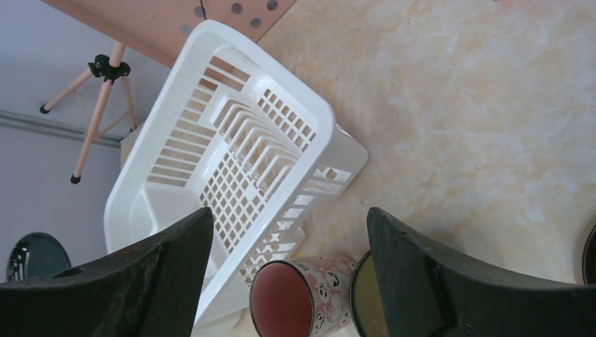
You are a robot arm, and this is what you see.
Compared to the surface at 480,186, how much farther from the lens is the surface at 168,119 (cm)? 18.2 centimeters
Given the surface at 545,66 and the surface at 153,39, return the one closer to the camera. The surface at 545,66
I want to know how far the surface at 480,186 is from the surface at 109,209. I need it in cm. 56.5 centimeters
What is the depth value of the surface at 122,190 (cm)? 52.0 centimeters
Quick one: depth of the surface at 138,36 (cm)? 50.1 centimeters
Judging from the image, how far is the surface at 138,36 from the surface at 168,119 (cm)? 15.1 centimeters
